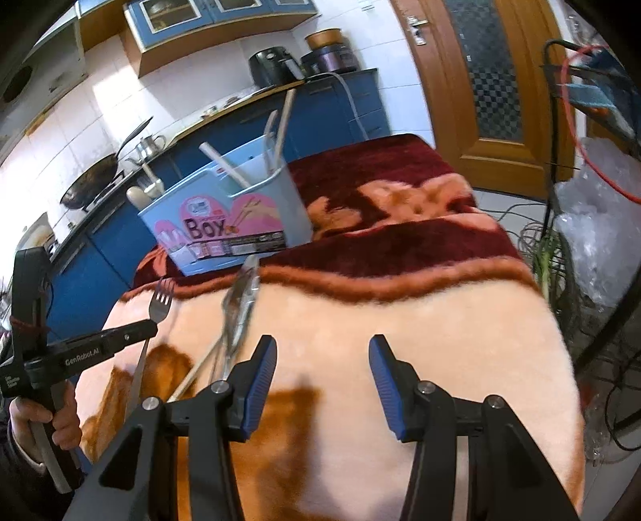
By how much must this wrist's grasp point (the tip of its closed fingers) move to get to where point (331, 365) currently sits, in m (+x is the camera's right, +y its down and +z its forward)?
(0.005, 0.016, 0.012)

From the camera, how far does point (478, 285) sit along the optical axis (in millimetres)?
139

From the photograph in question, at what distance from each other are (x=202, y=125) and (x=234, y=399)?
0.861 metres

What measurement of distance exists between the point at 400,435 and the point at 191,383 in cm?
16.9

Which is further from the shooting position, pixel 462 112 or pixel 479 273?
pixel 462 112

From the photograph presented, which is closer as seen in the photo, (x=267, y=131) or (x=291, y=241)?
(x=267, y=131)

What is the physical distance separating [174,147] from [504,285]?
2.951 ft

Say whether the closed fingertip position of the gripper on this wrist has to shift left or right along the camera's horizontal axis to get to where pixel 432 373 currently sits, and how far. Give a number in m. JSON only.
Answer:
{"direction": "right", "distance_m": 0.058}

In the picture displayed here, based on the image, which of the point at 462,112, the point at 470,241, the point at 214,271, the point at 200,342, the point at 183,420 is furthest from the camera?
the point at 462,112

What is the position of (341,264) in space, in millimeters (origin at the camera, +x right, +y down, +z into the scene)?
(17, -11, 200)

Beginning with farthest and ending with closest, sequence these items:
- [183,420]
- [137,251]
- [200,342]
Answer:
[137,251], [200,342], [183,420]

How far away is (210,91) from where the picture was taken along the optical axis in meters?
0.970

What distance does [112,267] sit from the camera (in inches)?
23.77

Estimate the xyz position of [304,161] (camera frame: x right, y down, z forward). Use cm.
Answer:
(-3.5, -23.9, 46.5)

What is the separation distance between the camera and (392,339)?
5.47 inches

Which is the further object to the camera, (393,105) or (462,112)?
(393,105)

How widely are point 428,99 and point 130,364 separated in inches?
58.91

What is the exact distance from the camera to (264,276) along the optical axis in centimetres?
22.7

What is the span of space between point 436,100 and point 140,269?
4.648 ft

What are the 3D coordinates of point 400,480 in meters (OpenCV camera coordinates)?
(0.037, 0.094, 0.080)

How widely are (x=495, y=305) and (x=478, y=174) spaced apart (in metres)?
1.361

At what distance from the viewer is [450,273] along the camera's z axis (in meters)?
0.154

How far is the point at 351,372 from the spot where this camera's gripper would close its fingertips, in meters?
0.024

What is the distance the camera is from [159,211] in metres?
0.228

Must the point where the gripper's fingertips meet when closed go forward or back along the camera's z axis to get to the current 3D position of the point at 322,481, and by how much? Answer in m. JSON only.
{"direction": "back", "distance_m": 0.038}

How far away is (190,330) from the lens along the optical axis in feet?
0.697

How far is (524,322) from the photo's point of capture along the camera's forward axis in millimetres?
108
